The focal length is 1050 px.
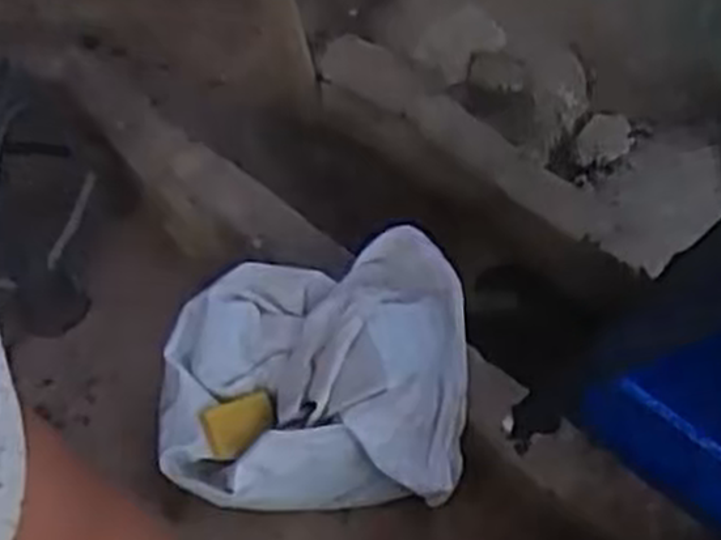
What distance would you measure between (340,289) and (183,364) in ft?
0.891

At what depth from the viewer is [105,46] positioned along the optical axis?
241.9 cm

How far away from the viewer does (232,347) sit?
1650mm

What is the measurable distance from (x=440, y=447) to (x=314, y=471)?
0.191 m

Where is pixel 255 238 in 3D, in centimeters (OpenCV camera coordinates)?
(-18.5, -5.6, 193.1)

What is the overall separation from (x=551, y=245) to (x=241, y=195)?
57.9 cm

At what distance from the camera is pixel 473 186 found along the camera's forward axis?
194.9 cm

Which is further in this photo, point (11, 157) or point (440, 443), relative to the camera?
point (11, 157)

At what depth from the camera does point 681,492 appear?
1.440 metres

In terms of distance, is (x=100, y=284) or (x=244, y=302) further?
(x=100, y=284)

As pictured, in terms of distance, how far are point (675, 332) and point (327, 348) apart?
539 millimetres

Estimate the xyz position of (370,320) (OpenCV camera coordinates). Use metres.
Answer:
(0.019, 0.077, 1.580)

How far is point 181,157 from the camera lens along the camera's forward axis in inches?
78.18

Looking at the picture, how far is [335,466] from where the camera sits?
5.169 feet

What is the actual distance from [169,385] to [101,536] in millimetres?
1338

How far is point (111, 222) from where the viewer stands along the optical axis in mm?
2008

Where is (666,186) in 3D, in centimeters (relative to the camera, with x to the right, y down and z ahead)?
(60.0, -16.4, 199.3)

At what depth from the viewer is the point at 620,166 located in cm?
207.9

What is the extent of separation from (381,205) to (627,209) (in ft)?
1.582

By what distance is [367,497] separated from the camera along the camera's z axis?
1.660 m
